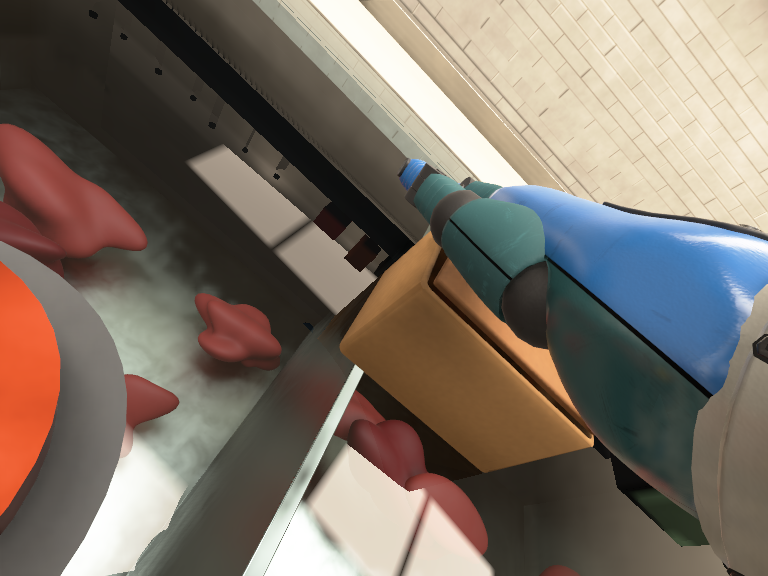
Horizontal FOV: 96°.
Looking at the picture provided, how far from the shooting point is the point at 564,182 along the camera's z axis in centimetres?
236.0

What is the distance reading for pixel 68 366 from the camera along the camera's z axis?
11.6 centimetres

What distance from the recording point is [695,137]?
201.6 cm

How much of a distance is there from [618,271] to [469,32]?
2.583m

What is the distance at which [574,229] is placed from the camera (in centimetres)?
7.8

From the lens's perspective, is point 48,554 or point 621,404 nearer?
point 621,404

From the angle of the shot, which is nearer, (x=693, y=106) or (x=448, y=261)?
(x=448, y=261)

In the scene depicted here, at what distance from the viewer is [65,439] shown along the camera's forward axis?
107 millimetres

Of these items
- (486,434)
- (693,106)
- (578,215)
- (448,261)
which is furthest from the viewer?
(693,106)

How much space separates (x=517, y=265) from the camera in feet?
0.276

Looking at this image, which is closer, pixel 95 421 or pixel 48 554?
pixel 48 554

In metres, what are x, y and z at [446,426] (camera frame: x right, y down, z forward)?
(0.041, 0.090, 0.225)

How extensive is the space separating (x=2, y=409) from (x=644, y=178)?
284.7 centimetres

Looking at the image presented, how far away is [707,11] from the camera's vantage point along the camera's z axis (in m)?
1.738

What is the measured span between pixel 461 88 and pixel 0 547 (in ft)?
2.915

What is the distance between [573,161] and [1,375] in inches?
106.64

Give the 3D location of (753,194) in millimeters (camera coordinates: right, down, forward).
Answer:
(2220, -562, 2074)

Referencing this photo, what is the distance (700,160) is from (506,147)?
2.094 metres

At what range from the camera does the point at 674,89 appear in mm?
1933

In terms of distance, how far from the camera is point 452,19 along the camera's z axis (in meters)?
2.074

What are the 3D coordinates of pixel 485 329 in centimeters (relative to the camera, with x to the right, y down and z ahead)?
(5.2, 2.1, 17.8)

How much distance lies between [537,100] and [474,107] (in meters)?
1.751

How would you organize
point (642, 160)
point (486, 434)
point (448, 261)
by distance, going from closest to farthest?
point (448, 261) < point (486, 434) < point (642, 160)
